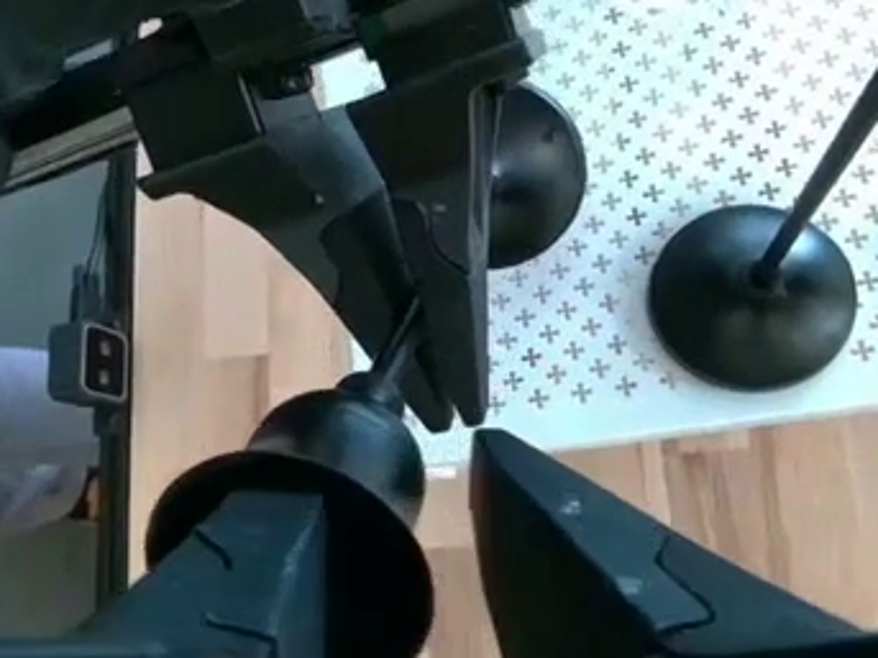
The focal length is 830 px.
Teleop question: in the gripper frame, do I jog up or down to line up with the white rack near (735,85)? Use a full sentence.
In the gripper's frame, the vertical direction toward the white rack near (735,85) is up.

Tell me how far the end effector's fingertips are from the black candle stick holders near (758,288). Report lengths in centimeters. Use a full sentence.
The black candle stick holders near (758,288) is located 22 centimeters from the end effector's fingertips.

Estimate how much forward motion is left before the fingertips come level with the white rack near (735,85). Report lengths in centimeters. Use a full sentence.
The axial distance from the jaws to the white rack near (735,85) is 24 centimeters.

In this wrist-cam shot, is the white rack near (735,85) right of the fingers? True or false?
True

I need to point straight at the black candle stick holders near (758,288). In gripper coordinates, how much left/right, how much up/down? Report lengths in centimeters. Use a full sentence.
The alignment correction needed for the black candle stick holders near (758,288) in the end effector's frame is 13 centimeters right and 3 centimeters down.

